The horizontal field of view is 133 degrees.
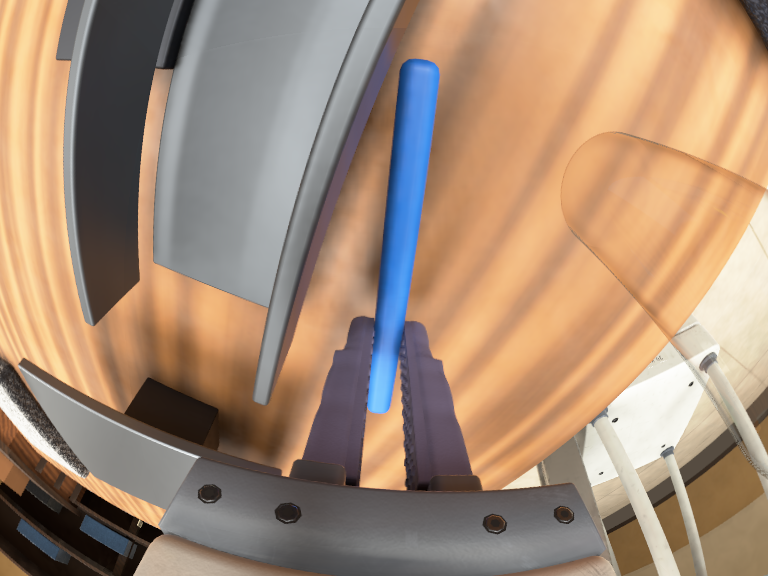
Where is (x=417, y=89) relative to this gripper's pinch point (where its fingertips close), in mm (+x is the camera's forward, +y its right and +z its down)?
(-70, 9, -89)

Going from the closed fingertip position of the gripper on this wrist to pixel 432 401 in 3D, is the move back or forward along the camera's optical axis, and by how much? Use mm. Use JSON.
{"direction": "back", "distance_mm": 67}

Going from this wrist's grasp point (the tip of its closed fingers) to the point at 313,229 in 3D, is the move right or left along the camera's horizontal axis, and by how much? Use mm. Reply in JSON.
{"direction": "left", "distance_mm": 21}

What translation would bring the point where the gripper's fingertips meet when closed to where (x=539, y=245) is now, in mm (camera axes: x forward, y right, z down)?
(1, 84, -47)

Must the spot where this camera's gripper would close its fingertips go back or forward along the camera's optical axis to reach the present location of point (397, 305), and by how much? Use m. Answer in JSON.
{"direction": "back", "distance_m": 0.024}

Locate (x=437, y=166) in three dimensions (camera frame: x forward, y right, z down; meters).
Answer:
(0.149, 0.025, -0.058)

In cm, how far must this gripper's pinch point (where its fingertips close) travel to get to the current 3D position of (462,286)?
5.2

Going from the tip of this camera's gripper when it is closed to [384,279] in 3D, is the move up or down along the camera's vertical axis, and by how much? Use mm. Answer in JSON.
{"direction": "up", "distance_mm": 27}

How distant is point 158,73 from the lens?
122 millimetres

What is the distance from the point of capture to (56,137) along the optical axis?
0.133 metres

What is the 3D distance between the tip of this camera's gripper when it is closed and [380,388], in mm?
31

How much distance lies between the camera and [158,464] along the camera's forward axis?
0.180m

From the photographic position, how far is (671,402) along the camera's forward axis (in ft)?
1.743

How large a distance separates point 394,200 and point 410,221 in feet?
0.033

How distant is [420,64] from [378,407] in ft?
0.552

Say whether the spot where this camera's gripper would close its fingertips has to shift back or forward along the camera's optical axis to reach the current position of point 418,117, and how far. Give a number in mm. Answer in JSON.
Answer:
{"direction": "back", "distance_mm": 65}

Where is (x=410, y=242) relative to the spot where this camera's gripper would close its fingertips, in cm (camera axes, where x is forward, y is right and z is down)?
(-3.9, 0.9, -4.1)

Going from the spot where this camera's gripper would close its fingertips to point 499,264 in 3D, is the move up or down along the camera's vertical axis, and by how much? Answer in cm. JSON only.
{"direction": "up", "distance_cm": 3.6}

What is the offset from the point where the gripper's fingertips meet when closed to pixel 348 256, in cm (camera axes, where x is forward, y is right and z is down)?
(1.1, -2.1, -4.0)
